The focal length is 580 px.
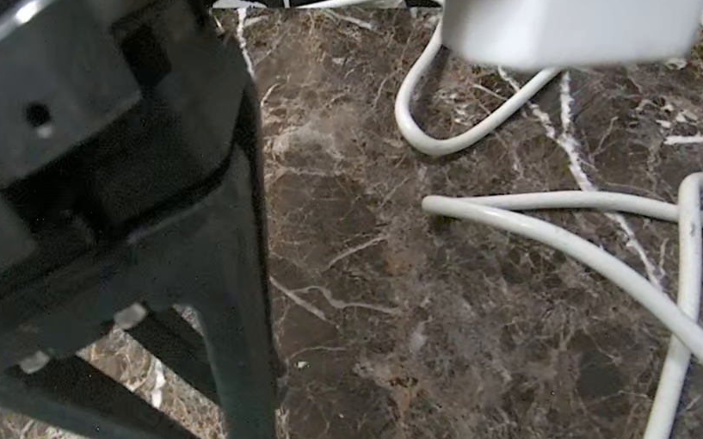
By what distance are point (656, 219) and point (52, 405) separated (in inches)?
12.17

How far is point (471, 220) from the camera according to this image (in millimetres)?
300

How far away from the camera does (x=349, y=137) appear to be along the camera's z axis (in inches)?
14.00

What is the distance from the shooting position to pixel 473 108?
1.260 feet

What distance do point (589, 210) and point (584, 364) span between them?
3.58 inches

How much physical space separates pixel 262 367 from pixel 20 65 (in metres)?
0.07

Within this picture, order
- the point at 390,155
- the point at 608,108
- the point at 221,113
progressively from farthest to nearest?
the point at 608,108 → the point at 390,155 → the point at 221,113

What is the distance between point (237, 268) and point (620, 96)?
36.3 centimetres

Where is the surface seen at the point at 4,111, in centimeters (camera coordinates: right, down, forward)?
(-3.8, -1.2, 5.9)

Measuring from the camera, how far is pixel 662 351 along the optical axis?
27.8cm

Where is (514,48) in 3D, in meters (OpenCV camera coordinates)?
(0.021, -0.022, 0.097)

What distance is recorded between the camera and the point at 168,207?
0.274ft

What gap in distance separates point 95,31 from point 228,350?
5.6 cm

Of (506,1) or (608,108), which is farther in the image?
(608,108)

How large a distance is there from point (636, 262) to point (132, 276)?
27.9 centimetres

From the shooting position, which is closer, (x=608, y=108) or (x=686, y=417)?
(x=686, y=417)

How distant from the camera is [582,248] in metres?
0.26

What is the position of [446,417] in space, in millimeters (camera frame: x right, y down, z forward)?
(36, 75, 240)

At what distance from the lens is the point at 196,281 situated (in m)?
0.09

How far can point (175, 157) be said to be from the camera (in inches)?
3.20

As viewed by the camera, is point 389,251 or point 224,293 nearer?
point 224,293

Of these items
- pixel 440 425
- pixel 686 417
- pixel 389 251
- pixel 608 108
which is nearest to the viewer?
pixel 440 425

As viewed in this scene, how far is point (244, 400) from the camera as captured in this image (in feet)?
0.35
